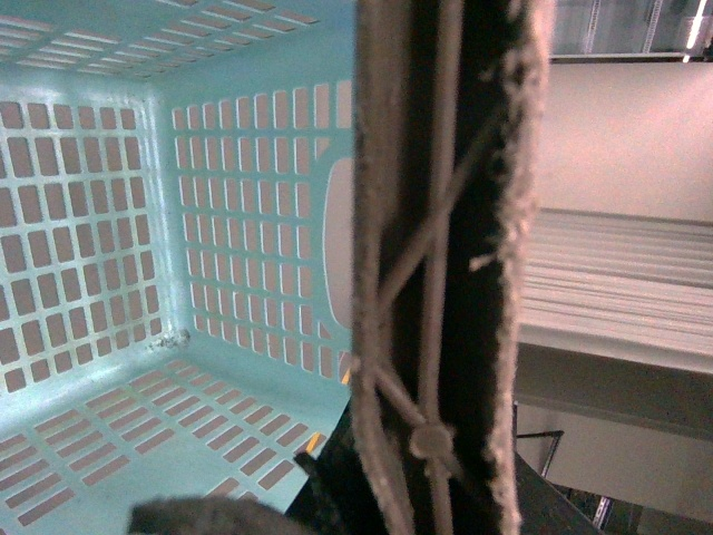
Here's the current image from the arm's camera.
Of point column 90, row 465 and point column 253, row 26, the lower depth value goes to point column 253, row 26.
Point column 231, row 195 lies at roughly 30.1 centimetres from the camera.
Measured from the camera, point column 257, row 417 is 29.3 centimetres away.
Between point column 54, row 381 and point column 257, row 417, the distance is 13.8 centimetres.
